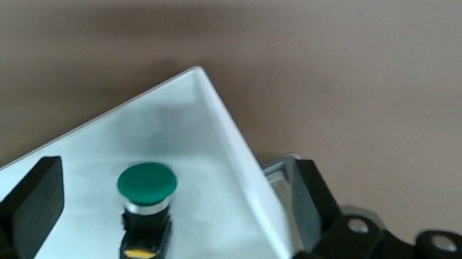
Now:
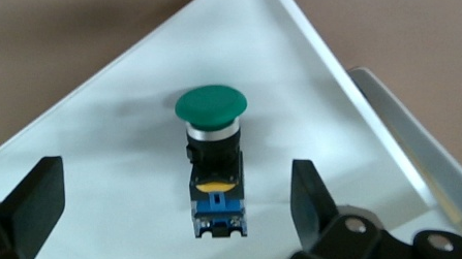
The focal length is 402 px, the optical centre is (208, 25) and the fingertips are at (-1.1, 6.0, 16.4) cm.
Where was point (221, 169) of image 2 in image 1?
[148, 237]
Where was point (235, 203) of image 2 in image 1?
out of view
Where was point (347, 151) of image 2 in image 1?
[250, 232]
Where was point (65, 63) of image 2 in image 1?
[36, 117]
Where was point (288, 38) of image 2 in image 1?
[218, 134]
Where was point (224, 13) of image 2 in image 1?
[169, 105]
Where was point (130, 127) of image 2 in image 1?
[81, 187]
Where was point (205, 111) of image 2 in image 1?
[140, 189]
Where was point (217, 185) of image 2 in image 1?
[141, 252]
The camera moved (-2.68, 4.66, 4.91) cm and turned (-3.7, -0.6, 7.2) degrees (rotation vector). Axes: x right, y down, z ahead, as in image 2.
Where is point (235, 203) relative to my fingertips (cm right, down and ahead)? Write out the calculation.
Same point in image 1: out of view, so can't triangulate
Depth ≈ 21.3 cm
Right of the camera ≈ 1.4 cm
Down from the camera ≈ 9.6 cm
Offset = (right, down, depth) - fingertips = (1.4, 9.6, 21.3) - (-1.1, 6.0, 16.4) = (2.5, 3.6, 4.9) cm
Between the fingers? no
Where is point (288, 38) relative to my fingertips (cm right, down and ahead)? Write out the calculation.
Same point in image 1: (218, 134)
Lens distortion: small
Without the rotation = (218, 134) rotated by (3.7, 0.6, -7.2) degrees = (234, 104)
Shift in y = 104 - 38 = 66 px
Pixels from centre = 104 - 25 = 79 px
Depth = (focal length · move down - pixels from centre · move ahead) / shift = (402 · 4.66 - 79 · 4.91) / 66 = (1873.32 - 387.89) / 66 = 1485.43 / 66 = 22.5 cm
Right of the camera = (x - centre x) · depth / focal length = (288 - 208) · 22.5 / 402 = 4.5 cm
Down from the camera = (y - centre y) · depth / focal length = (38 - 25) · 22.5 / 402 = 0.7 cm
Offset = (right, down, depth) - fingertips = (4.5, 0.7, 22.5) - (-1.1, 6.0, 16.4) = (5.6, -5.3, 6.1) cm
Between the fingers? no
